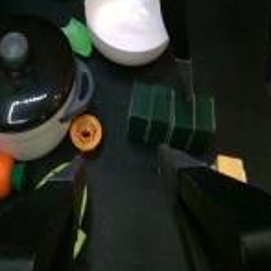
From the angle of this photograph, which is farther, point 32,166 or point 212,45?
point 212,45

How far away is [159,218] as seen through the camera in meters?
0.299

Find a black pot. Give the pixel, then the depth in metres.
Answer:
(13,83), 0.259 metres

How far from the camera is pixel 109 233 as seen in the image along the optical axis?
28.7 centimetres

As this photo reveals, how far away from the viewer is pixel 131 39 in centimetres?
38.7

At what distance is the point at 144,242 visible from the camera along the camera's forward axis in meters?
0.288

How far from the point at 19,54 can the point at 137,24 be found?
187mm

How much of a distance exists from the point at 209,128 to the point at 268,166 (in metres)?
0.089

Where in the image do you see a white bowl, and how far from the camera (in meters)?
(126, 21), 0.400 meters

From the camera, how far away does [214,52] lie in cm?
40.0

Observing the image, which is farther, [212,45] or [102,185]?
[212,45]

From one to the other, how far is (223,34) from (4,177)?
323 mm

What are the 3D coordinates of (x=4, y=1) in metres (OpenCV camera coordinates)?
(-0.190, -0.146, 0.400)

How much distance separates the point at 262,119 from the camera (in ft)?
1.196

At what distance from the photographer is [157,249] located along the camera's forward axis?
286mm

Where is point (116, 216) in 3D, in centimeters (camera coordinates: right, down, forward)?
(-1.9, 6.1, 29.4)

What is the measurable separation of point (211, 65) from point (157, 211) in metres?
0.174

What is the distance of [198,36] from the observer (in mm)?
410

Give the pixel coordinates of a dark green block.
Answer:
[170,115]
